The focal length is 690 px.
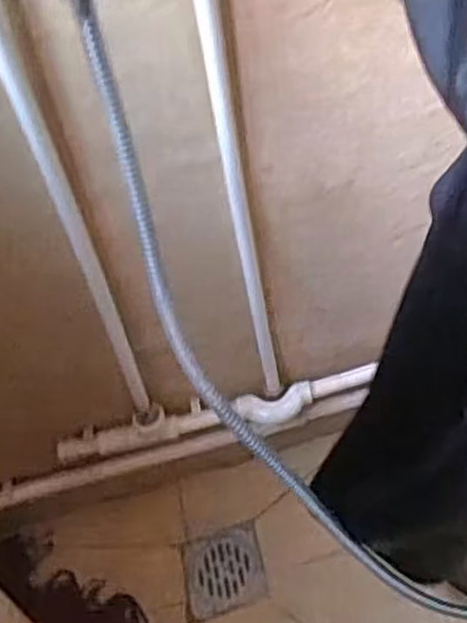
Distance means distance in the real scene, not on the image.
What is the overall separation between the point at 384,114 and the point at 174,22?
8.60 inches

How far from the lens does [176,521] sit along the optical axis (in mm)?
1057

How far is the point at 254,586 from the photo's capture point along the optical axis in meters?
0.986

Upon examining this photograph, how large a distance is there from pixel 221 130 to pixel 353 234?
21.3cm

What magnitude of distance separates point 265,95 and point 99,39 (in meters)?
0.200

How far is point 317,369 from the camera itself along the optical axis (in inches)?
36.20

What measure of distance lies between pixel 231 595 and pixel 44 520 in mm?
274

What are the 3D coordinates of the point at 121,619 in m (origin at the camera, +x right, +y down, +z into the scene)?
(-0.130, 0.365, 0.979)

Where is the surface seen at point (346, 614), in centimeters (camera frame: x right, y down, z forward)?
(14.5, 35.8, 93.6)

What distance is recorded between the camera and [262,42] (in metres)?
0.541

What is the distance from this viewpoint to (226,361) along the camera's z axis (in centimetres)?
86.3

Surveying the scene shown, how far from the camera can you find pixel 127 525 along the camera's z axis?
105.7cm

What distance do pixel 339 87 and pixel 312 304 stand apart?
303 millimetres

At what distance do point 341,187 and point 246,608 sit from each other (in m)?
0.560

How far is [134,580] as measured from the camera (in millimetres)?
1012

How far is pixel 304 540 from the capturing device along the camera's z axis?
995mm

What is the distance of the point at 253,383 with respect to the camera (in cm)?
91.4

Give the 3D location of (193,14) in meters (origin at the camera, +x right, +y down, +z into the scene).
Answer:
(-0.033, -0.235, 0.518)
